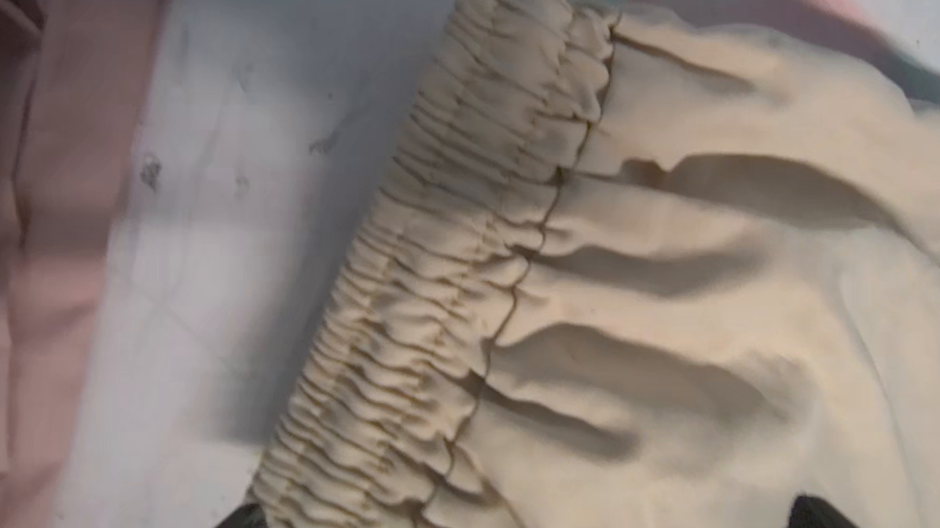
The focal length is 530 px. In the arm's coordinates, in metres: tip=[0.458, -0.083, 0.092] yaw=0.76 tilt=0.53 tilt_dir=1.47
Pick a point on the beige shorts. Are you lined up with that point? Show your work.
Beige shorts: pixel (712, 284)
Spot straight below the gripper: (449, 406)
Offset right in the image ≈ 0.075 m
Offset up in the image ≈ 0.024 m
Image right, in the arm's axes = (cos(yaw), sin(yaw)) = (cos(0.76), sin(0.76)) = (0.725, 0.689)
Image up, in the arm's axes = (-sin(yaw), cos(yaw)) = (-0.689, 0.725)
Move = offset right * image right + offset up * image up = 0.075 * (0.725, 0.689) + 0.024 * (-0.689, 0.725) = (0.038, 0.069) m
Target = tip + move = (0.458, -0.083) + (0.038, 0.069) = (0.496, -0.014) m
Distance to move = sqrt(0.038^2 + 0.069^2) = 0.079 m
Lined up (within 0.02 m)? 0.079 >= 0.02, so no
